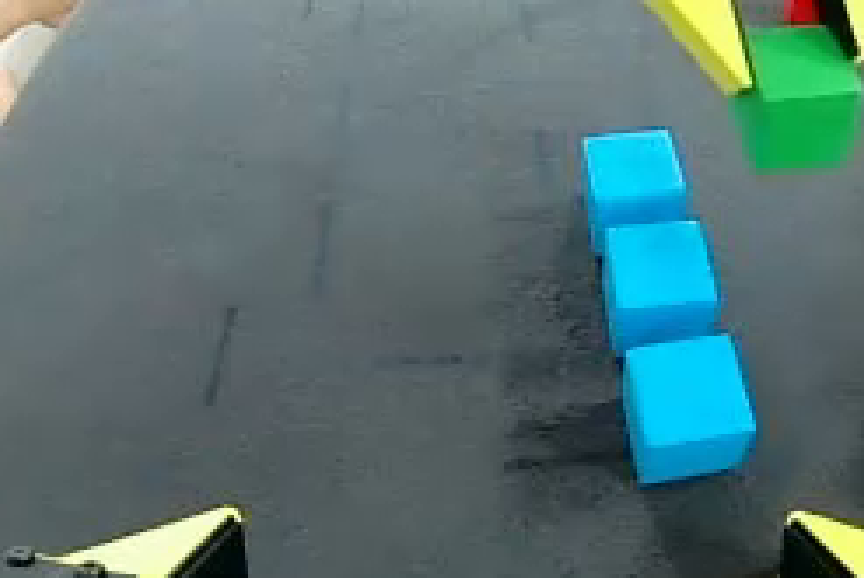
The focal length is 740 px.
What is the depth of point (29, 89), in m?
0.364
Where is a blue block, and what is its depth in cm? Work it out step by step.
Pixel: (690, 415)
Edges: (676, 340), (699, 475)
Span in the image = sqrt((699 - 676)**2 + (475 - 340)**2) = 137 px
Actual span ~ 3.8 cm
Distance = focal length * actual span / span in the image = 740 * 3.8 / 137 = 20.5 cm
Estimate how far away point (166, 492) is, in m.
0.214
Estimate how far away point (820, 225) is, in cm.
25.5
